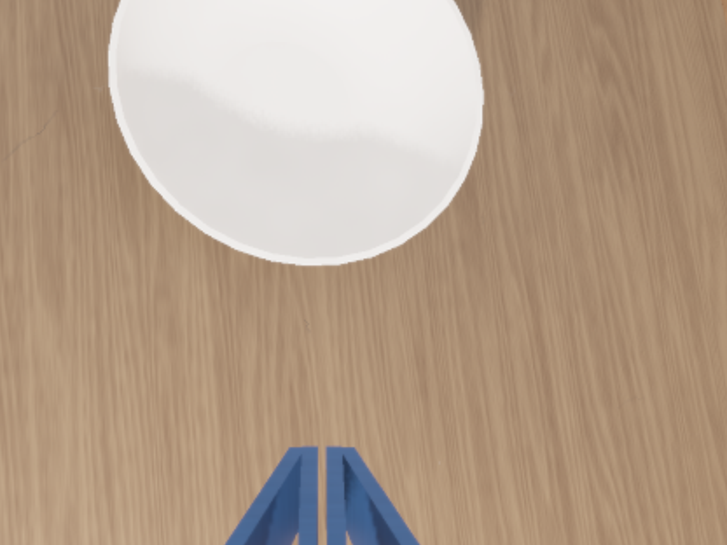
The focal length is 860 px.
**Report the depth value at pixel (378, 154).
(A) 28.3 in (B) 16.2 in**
(B)

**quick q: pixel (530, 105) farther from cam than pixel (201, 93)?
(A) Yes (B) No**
(A)

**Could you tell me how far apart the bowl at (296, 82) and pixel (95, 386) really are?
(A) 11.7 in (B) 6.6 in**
(B)

